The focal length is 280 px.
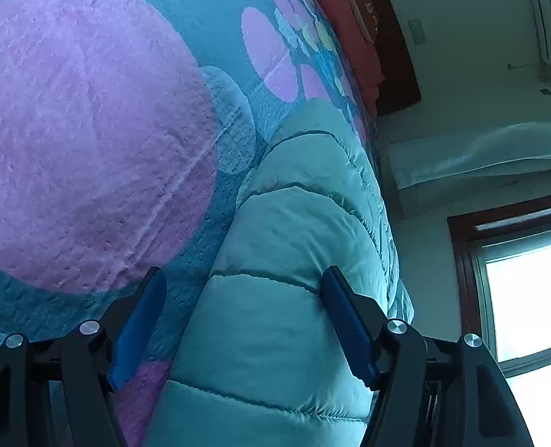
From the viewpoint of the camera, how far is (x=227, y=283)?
0.111m

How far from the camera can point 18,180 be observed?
68mm

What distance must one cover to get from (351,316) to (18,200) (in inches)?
4.87

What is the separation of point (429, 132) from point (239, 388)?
1.841 m

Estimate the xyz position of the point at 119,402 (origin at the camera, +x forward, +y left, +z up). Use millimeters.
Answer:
(93, 67, -83)

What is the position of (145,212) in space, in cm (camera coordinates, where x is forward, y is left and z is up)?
(12.6, 6.3, 0.5)

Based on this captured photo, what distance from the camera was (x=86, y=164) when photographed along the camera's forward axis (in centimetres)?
9.6

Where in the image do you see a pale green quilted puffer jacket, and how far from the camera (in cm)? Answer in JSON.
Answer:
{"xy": [290, 272], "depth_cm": 11.3}

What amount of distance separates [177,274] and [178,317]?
2.3 cm

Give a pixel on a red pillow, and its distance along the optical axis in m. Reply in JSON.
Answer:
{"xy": [340, 13], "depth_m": 0.977}

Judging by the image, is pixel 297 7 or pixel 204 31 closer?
pixel 204 31

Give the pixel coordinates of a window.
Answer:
[549, 290]

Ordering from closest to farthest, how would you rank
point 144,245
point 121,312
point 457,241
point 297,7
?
point 121,312 < point 144,245 < point 297,7 < point 457,241

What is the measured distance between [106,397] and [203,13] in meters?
0.255

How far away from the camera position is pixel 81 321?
0.088 metres

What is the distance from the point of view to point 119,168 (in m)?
0.112

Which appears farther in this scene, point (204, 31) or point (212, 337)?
point (204, 31)

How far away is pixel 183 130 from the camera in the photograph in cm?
15.4

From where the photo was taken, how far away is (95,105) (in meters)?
0.099

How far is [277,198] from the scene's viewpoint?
13.1cm
